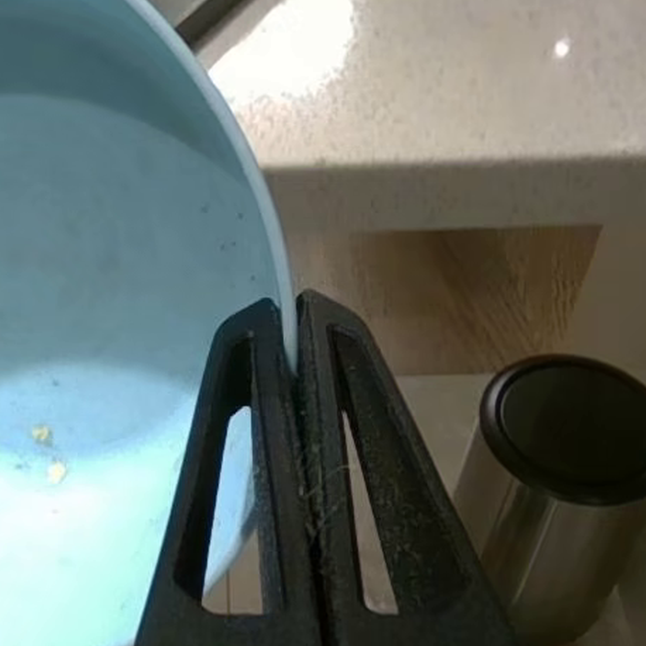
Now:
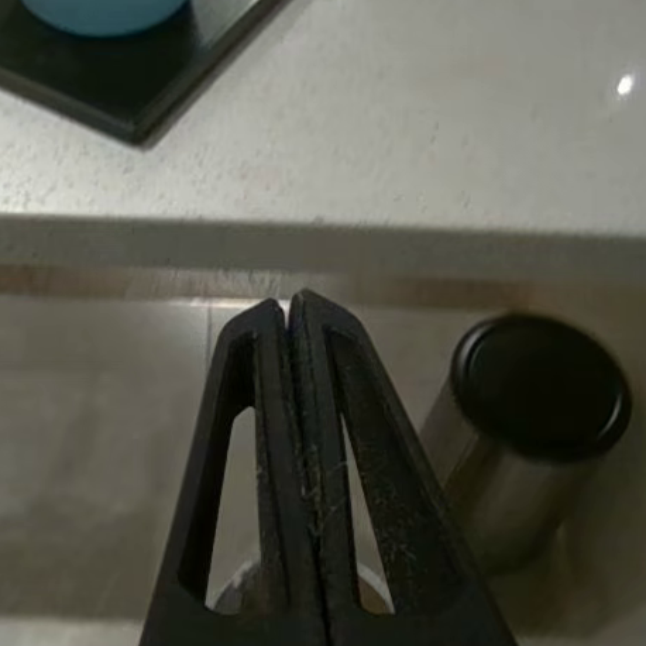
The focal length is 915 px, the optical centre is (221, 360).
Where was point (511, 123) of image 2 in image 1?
[521, 65]
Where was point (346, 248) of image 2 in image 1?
[354, 191]
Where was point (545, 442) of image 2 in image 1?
[590, 481]
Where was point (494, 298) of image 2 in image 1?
[516, 359]
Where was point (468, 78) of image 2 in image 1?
[470, 30]
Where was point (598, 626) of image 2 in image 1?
out of view
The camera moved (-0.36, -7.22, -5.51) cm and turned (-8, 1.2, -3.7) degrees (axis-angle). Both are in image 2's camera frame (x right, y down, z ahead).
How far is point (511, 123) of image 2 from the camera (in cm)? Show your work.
In image 1: (521, 65)
Lens distortion: small
Without the rotation = (521, 65) rotated by (8, -1.2, 3.7) degrees = (539, -60)
Parallax in y = -60 − 123 = -183 px
Pixels from centre = -60 − 360 = -420 px
Depth = (focal length × move down − pixels from centre × move ahead) / parallax = (915 × (-7.22) − (-420) × (-5.51)) / (-183) = (-6606.3 − 2314.2) / (-183) = -8920.5 / (-183) = 48.7 cm
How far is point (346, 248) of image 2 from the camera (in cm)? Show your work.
In image 1: (354, 191)
Lens distortion: small
Without the rotation = (354, 191) rotated by (8, -1.2, 3.7) degrees = (354, 64)
Parallax in y = 64 − 248 = -184 px
Pixels from centre = 64 − 360 = -296 px
Depth = (focal length × move down − pixels from centre × move ahead) / parallax = (915 × (-7.22) − (-296) × (-5.51)) / (-184) = (-6606.3 − 1630.96) / (-184) = -8237.26 / (-184) = 44.8 cm
